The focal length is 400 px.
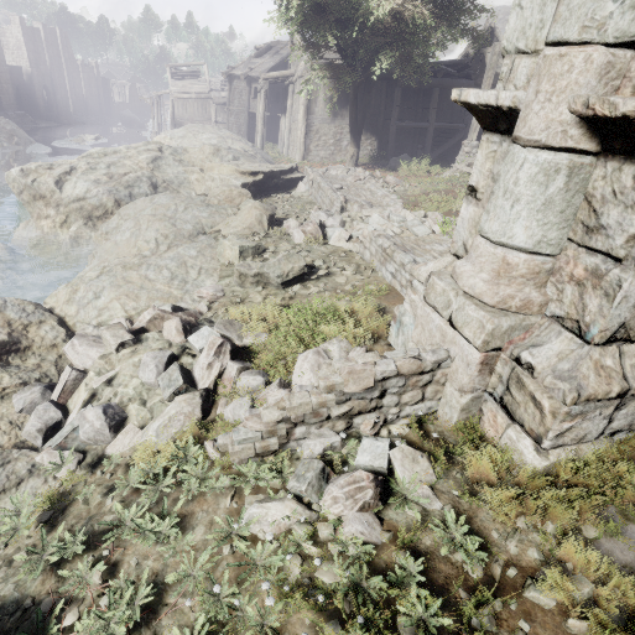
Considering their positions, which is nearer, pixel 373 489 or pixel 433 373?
pixel 373 489

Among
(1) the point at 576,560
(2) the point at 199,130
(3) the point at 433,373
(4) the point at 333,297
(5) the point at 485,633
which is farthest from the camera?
(2) the point at 199,130

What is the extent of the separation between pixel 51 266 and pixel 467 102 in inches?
497

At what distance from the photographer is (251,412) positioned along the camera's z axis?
354 cm

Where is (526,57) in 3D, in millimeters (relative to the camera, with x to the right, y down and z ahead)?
(1723, -2148, 3346)

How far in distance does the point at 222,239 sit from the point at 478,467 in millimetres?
6604

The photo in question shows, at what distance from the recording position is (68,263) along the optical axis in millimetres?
12306

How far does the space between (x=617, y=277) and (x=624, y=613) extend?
205 centimetres

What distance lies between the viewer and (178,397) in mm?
4465

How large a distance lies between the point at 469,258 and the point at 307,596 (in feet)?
9.69

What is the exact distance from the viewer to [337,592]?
8.46 ft

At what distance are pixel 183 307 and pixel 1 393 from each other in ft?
8.86

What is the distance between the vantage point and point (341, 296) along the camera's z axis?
6.24 m

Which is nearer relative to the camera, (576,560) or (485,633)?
(485,633)

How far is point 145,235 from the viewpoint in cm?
950

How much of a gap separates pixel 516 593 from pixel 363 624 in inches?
39.6

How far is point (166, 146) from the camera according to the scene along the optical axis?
16229 millimetres

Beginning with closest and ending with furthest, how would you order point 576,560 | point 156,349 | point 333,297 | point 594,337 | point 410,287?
point 576,560 → point 594,337 → point 410,287 → point 156,349 → point 333,297

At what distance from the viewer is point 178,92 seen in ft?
166

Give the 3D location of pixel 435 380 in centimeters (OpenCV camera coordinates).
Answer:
(109, 59, 371)

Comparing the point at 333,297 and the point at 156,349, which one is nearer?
the point at 156,349

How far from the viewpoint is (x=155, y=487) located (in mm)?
3565

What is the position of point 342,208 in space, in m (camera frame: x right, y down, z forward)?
(0.63, -2.84, 10.39)
